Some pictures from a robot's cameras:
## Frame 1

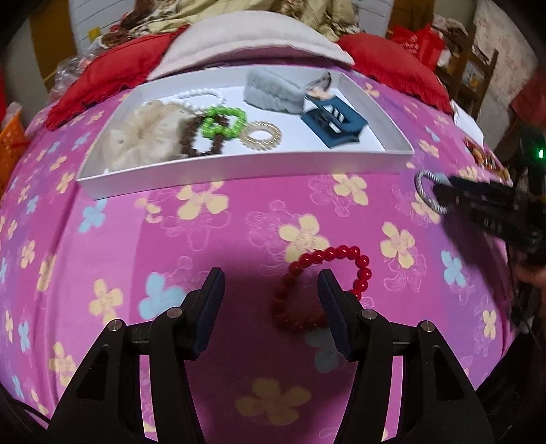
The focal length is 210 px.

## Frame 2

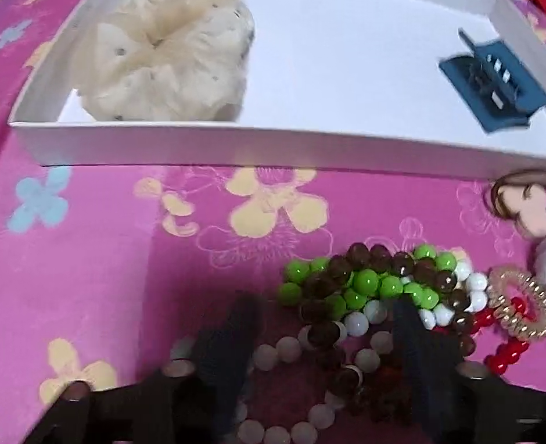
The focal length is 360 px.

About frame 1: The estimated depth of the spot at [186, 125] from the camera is 18.8 cm.
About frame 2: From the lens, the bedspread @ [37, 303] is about 12.8 cm away.
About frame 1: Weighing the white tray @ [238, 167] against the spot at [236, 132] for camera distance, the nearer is the white tray @ [238, 167].
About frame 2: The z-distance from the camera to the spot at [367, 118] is 17.9 cm.
